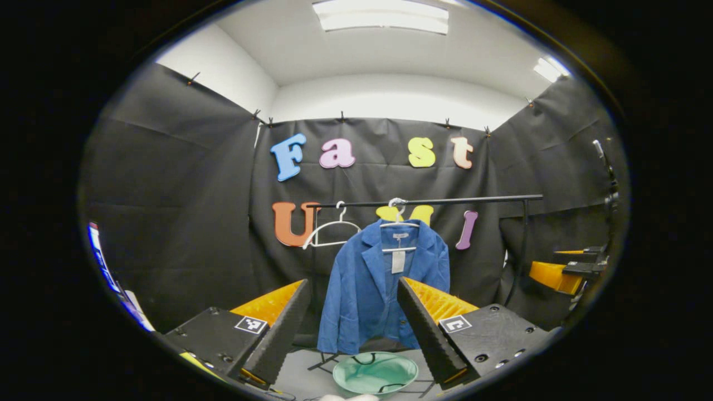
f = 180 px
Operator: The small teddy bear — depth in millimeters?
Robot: small teddy bear not visible
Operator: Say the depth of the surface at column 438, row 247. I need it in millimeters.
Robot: 546
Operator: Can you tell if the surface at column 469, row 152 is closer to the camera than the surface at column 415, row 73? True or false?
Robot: true
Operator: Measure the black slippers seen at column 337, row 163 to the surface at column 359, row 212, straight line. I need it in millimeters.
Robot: not in the image
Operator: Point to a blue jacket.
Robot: column 373, row 284
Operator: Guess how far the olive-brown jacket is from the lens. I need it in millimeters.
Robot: no olive-brown jacket in view
